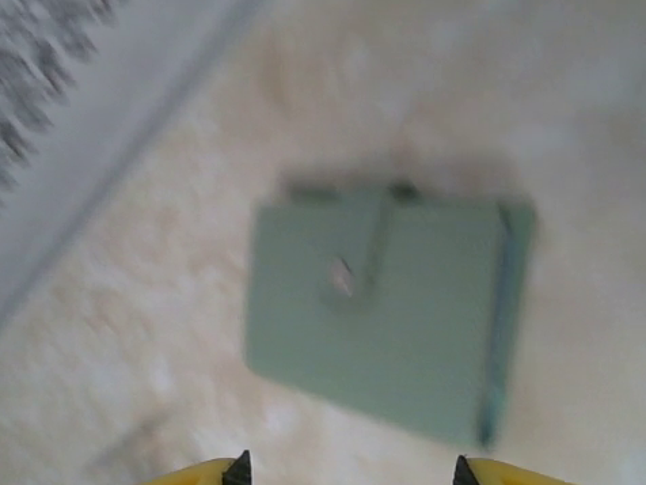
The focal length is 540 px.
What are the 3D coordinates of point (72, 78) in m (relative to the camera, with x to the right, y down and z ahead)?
(-0.128, -0.084, 0.285)

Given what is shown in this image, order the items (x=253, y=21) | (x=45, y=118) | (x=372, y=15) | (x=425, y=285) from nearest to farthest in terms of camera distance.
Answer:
1. (x=425, y=285)
2. (x=372, y=15)
3. (x=253, y=21)
4. (x=45, y=118)

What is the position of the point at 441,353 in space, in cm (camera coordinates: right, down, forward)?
(3.9, 3.7, 17.3)

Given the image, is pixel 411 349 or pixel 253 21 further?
pixel 253 21

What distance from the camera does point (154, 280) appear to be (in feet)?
0.975

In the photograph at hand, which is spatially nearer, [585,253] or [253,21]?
[585,253]

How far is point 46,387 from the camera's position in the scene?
39.1 centimetres

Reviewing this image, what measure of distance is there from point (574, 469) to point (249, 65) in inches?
8.17

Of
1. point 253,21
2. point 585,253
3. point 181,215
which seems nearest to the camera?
point 585,253

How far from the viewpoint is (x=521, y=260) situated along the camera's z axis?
16.0 centimetres

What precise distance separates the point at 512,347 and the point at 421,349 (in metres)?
0.031

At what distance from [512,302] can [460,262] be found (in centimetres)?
2.0

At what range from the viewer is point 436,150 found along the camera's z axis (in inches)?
7.18

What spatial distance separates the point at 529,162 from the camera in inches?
6.31

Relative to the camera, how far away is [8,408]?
1.449 feet

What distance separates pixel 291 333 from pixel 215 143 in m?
0.104

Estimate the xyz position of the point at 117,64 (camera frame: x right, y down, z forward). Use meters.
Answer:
(-0.105, -0.091, 0.285)

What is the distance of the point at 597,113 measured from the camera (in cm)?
14.8

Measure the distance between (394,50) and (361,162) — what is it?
0.134ft

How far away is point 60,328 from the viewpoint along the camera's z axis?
0.377 m

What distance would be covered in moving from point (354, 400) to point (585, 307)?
0.289ft

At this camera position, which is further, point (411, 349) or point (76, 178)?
point (76, 178)

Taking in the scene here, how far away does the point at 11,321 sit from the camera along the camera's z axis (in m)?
0.440
